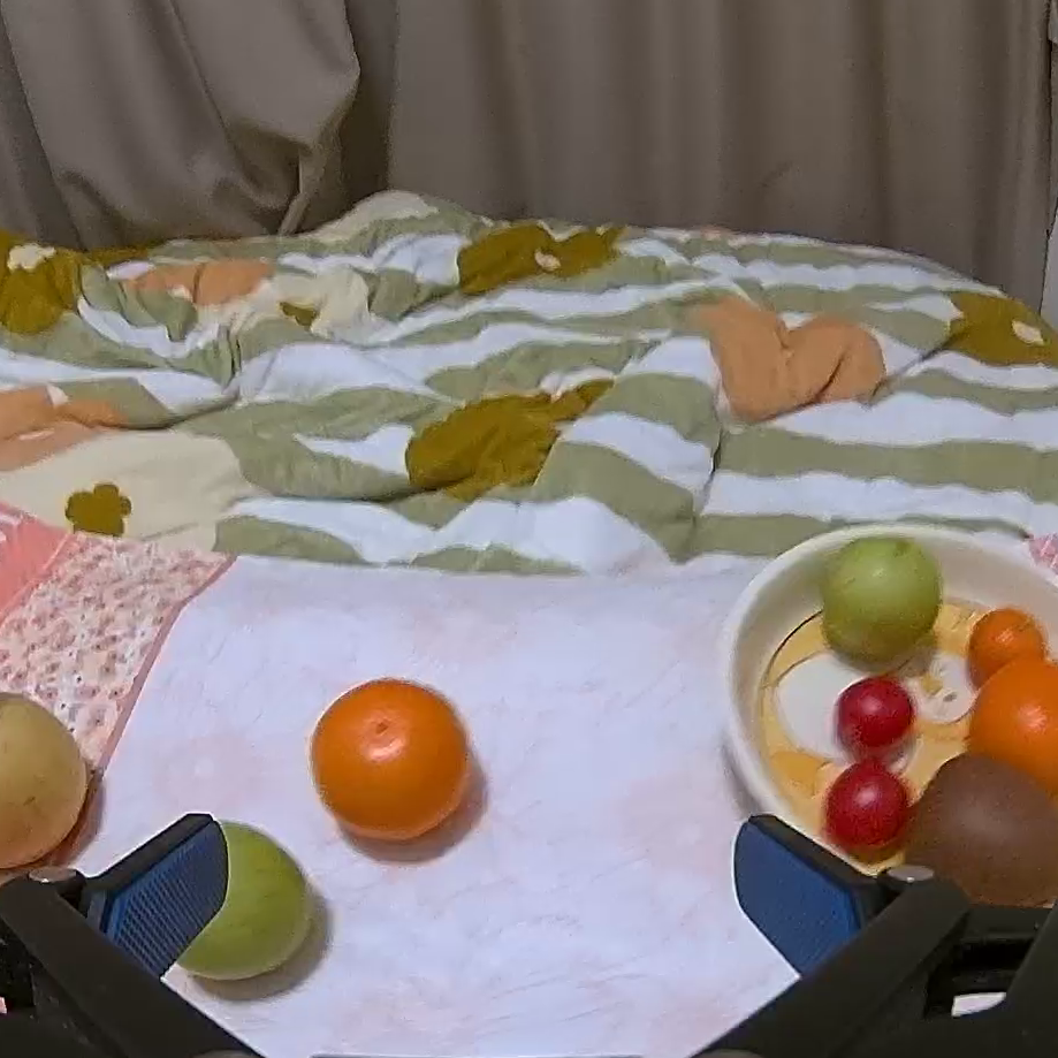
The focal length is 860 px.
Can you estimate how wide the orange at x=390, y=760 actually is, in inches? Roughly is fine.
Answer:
~2 in.
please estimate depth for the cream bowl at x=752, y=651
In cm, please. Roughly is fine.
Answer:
~34 cm.
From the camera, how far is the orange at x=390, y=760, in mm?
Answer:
~290 mm.
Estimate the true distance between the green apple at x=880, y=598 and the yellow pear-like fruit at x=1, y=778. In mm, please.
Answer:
~349 mm.
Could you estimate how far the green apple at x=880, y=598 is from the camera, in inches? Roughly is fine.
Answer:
~13 in.
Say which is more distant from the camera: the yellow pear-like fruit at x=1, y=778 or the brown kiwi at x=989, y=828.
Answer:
The yellow pear-like fruit.
